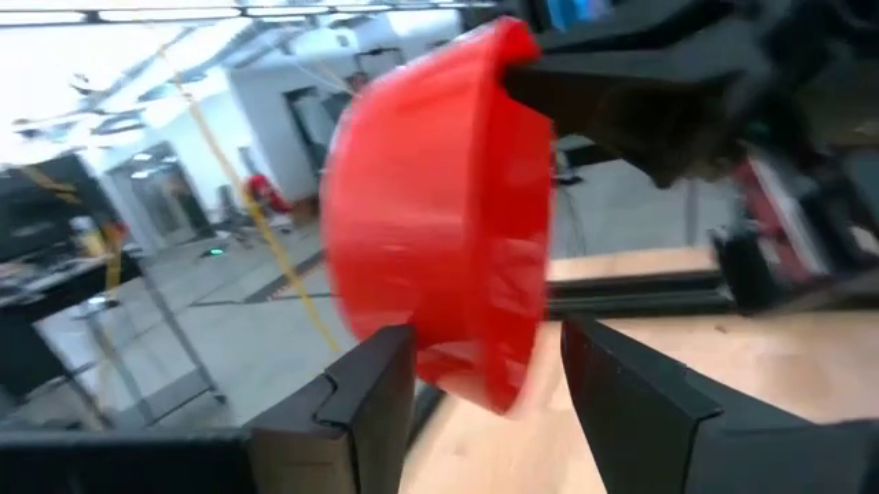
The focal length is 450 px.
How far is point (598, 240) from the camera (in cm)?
270.5
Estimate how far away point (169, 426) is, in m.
2.42
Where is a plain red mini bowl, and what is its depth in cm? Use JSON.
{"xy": [434, 194], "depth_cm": 11.6}
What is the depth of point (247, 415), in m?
2.31
